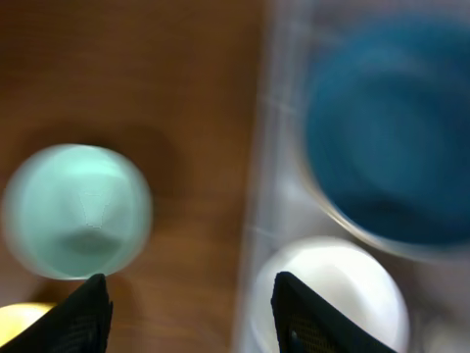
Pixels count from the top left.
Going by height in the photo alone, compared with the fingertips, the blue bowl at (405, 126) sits higher.
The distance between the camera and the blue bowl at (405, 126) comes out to 302 mm.
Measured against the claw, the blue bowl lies right.
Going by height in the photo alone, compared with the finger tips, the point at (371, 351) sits lower.
